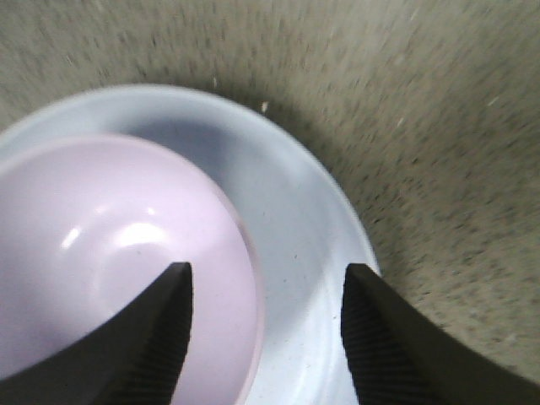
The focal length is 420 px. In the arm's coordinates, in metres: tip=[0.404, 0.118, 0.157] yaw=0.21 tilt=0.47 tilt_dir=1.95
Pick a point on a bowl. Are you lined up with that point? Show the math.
Bowl: pixel (99, 211)
Where the gripper would land: (283, 270)
Error right in the picture ≈ -0.089 m
Error up in the picture ≈ 0.026 m
Picture right, in the arm's axes = (cos(yaw), sin(yaw)) = (cos(0.21), sin(0.21)) = (0.978, 0.208)
Picture up, in the arm's axes = (-sin(yaw), cos(yaw)) = (-0.208, 0.978)
Move = error right × picture right + error up × picture up = -0.089 × (0.978, 0.208) + 0.026 × (-0.208, 0.978) = (-0.092, 0.007) m
Goal = tip + move = (0.404, 0.118) + (-0.092, 0.007) = (0.312, 0.125) m
Length of the move = √((-0.092)² + 0.007²) = 0.092 m
Lined up (within 0.02 m)? 0.092 ≥ 0.02, so no
